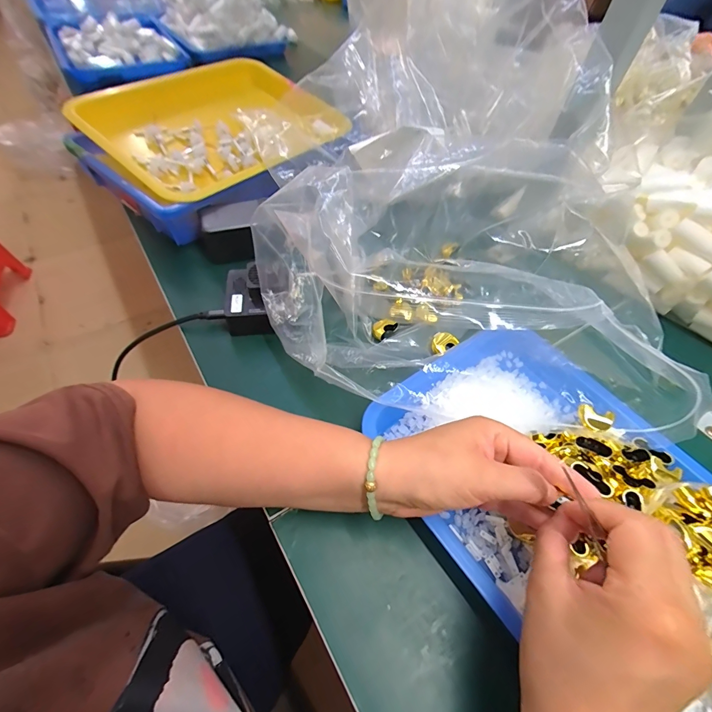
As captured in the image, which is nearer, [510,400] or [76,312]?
[510,400]

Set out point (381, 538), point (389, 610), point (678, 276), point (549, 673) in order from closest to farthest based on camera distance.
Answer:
point (549, 673) → point (389, 610) → point (381, 538) → point (678, 276)

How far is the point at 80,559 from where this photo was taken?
22.6cm

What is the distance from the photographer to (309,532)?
28.8cm

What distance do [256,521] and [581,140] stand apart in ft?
1.959

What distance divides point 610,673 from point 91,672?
25.9cm

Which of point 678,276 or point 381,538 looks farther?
point 678,276

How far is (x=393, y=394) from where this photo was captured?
330 millimetres

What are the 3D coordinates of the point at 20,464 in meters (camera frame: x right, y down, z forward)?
(-0.180, 0.059, 0.193)

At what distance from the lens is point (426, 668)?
0.243 metres

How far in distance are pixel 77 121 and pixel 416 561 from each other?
64.0cm

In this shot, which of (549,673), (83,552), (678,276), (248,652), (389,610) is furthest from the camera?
(248,652)

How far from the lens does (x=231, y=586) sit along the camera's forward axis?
1.672 ft

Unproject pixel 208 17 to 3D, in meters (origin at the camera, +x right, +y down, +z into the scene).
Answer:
(-0.329, -0.754, 0.804)

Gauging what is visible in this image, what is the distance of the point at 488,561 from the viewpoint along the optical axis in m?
0.278

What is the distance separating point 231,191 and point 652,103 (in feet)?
1.889

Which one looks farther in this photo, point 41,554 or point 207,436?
point 207,436

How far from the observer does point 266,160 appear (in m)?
0.472

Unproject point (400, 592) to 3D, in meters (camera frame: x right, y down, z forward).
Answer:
(0.033, 0.175, 0.266)

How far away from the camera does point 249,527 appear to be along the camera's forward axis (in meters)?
0.531

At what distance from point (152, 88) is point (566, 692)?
77.8cm

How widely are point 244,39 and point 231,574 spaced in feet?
3.651

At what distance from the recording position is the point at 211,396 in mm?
278
